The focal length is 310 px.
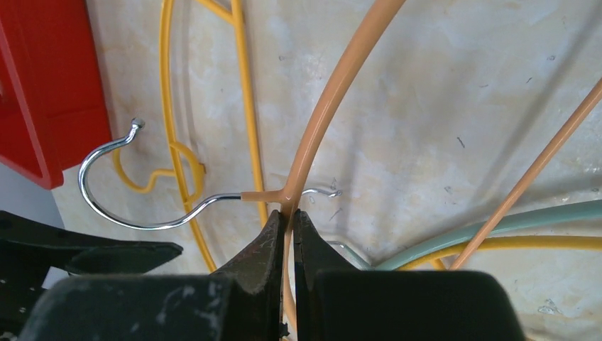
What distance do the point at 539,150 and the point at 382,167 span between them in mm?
86

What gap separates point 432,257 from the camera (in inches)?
8.13

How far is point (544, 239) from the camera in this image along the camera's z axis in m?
0.172

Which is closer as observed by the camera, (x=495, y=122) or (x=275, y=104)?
(x=495, y=122)

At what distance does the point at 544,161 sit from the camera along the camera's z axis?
0.519ft

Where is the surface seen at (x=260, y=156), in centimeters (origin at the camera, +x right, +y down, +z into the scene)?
(-3.4, -1.3, 25.7)

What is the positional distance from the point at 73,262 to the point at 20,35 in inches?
7.51

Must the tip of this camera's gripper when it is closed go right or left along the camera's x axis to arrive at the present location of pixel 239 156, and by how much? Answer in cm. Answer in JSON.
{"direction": "left", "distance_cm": 5.0}

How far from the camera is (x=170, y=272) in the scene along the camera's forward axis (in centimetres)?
40.9

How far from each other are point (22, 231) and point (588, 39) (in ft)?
1.119

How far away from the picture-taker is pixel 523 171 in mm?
168

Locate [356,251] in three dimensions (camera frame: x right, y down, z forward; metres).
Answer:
(0.044, 0.063, 0.244)

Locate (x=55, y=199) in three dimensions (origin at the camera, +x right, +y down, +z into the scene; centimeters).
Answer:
(-41.7, 4.5, 51.5)

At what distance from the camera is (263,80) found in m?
0.228

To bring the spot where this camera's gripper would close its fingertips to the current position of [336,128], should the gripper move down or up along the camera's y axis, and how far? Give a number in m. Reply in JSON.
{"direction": "up", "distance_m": 0.051}

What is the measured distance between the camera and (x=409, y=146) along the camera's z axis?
193 millimetres

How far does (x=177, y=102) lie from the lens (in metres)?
0.282

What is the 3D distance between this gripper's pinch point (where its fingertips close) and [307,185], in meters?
0.096

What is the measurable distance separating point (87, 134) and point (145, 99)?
0.083m

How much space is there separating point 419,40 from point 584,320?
0.628 feet

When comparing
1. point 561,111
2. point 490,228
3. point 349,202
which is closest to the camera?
point 561,111

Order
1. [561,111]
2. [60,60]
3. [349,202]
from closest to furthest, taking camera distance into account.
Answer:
[561,111]
[349,202]
[60,60]

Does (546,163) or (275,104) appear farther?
(275,104)

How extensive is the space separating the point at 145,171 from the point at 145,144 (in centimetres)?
3.7

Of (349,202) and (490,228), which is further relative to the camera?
(349,202)

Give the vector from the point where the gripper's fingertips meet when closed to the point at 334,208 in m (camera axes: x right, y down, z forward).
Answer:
(0.029, 0.007, 0.090)

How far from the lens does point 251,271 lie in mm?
76
